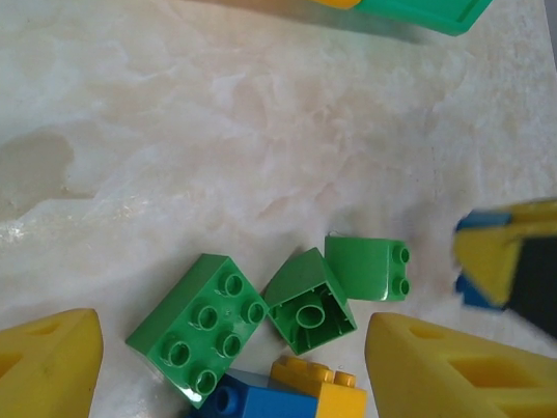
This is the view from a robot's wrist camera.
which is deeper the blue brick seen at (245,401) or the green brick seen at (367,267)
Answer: The green brick is farther.
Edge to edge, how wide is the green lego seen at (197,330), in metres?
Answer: It's about 0.045 metres across.
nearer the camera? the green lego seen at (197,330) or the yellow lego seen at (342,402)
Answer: Should be the green lego.
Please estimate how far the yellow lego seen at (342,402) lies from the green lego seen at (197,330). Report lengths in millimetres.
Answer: The distance is about 77 millimetres.
